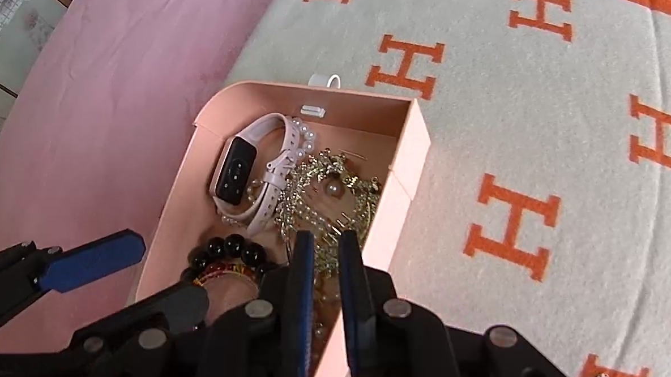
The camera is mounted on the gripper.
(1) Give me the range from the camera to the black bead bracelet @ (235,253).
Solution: ~7.9 in
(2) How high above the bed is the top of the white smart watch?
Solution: ~1.0 in
